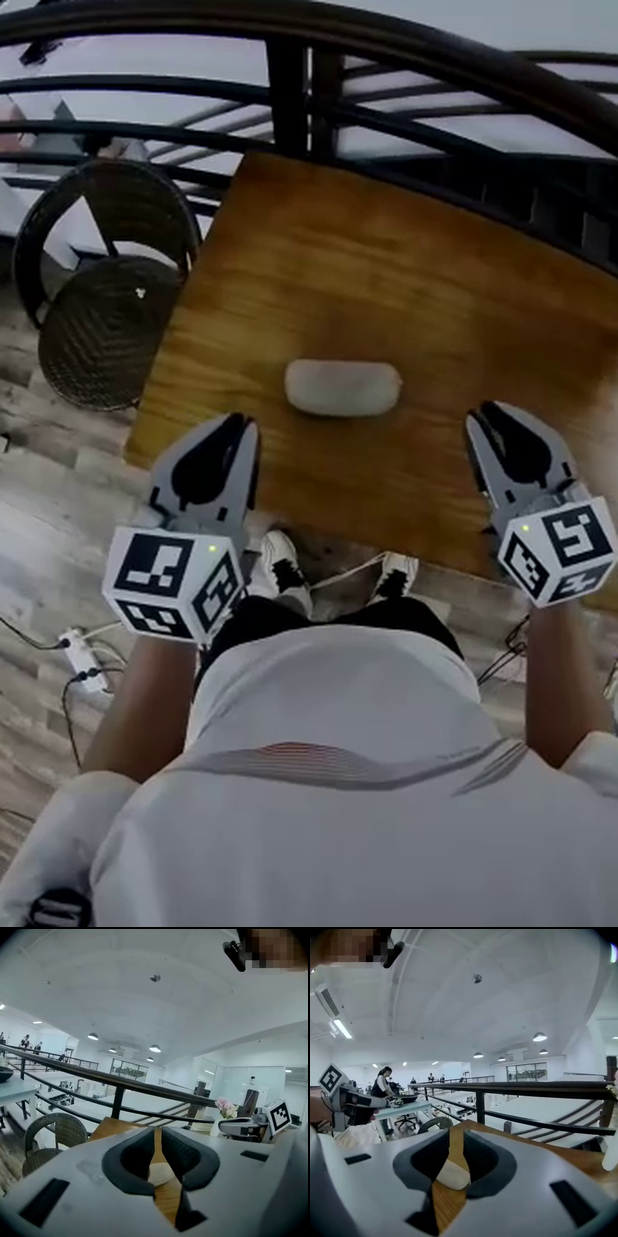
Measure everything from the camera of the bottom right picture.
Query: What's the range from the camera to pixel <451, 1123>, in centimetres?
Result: 80.2 centimetres
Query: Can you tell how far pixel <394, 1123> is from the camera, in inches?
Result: 75.6 inches
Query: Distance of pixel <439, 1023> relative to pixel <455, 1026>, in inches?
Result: 27.0 inches
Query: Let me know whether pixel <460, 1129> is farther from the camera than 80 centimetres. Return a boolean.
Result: false
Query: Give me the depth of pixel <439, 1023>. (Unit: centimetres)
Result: 308.1 centimetres
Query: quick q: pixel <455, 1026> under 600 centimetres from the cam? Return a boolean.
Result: true
